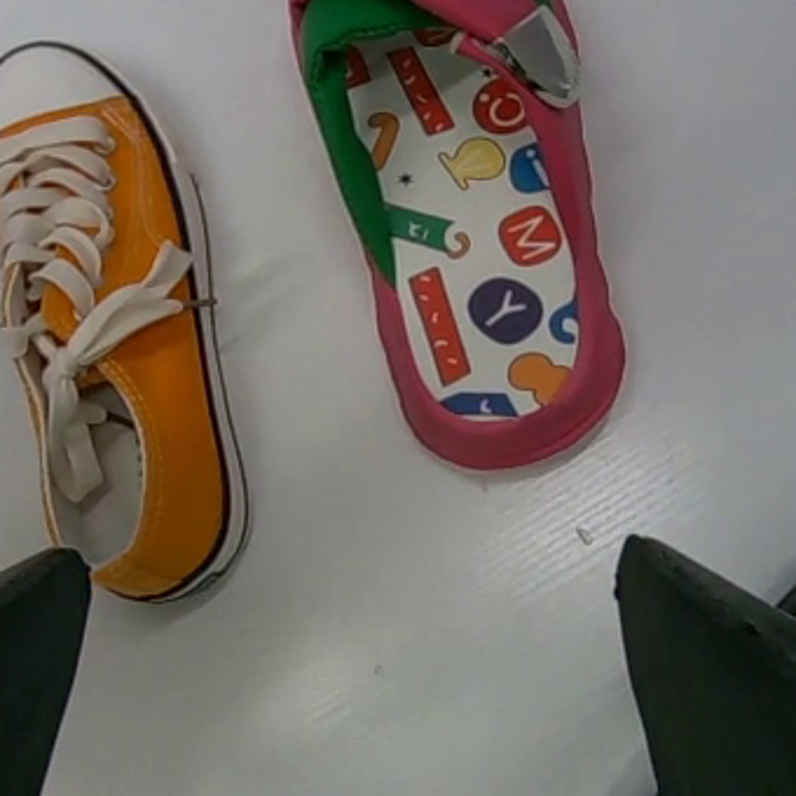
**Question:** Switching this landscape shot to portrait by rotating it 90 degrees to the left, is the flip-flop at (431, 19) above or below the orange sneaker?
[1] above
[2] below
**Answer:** [1] above

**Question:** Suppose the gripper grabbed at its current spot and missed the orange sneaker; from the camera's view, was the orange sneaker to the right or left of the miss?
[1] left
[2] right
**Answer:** [1] left

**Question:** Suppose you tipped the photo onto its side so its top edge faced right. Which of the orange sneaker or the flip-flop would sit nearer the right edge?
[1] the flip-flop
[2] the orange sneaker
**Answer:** [1] the flip-flop

